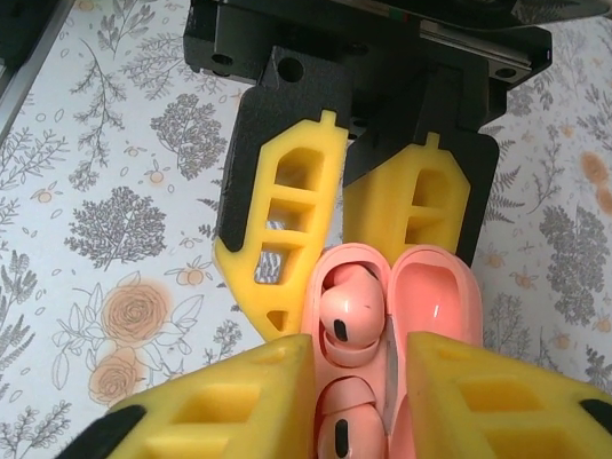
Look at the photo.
Query: To grasp the rounded earbud at 354,305, what opening width is needed (mm)? No need to be exact. Use a full sentence.
Result: To fit around the rounded earbud at 354,305, the fingers should spread 14 mm.
Query: Tell me the distance from the viewpoint to the rounded earbud at 354,305. Use mm. No need to be exact. Use a full sentence.
Result: The rounded earbud at 354,305 has a depth from the camera of 97 mm.
